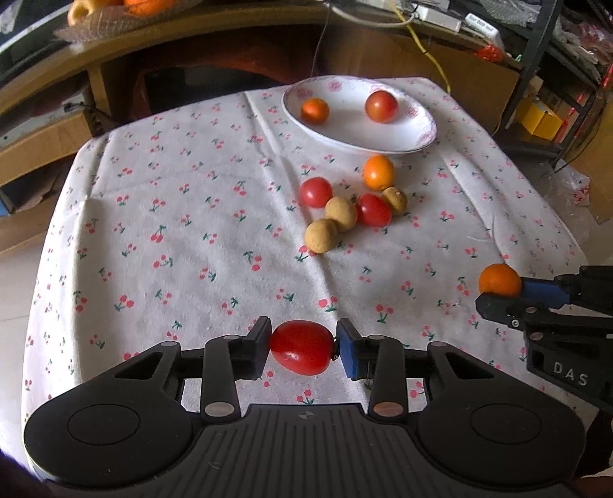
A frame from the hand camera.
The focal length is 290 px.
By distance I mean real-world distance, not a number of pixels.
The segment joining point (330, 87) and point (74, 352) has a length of 40 cm.
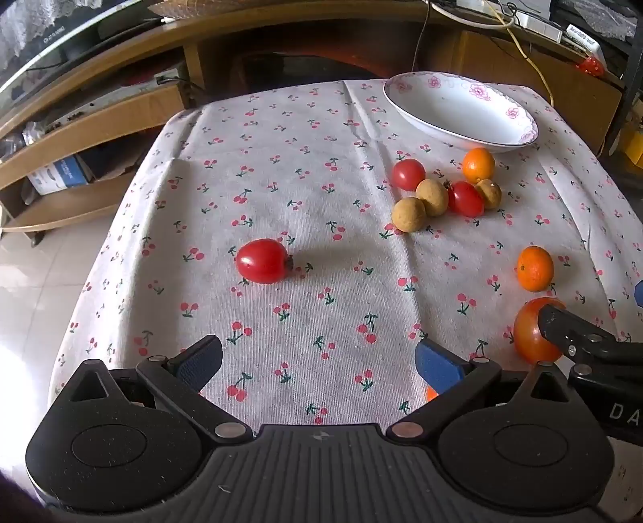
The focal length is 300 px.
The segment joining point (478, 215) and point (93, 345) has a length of 33 cm.
